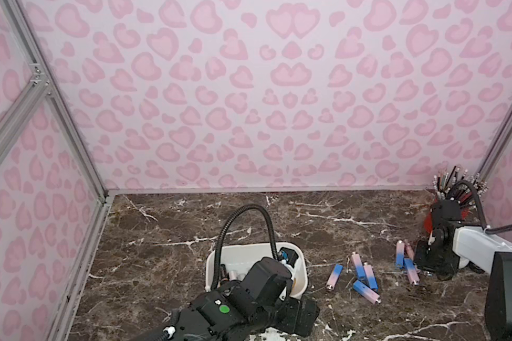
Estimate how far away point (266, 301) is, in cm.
62.0
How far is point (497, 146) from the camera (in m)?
1.125
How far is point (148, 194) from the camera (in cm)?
123.6
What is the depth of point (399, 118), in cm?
108.7
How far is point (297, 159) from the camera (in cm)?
119.0
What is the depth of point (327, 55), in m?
0.955
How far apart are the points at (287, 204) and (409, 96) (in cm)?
45.3
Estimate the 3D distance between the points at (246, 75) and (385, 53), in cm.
34.4
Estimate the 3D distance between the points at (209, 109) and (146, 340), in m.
0.724
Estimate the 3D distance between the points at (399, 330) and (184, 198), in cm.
73.1
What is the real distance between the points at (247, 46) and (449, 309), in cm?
81.2
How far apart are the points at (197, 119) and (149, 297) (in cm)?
49.5
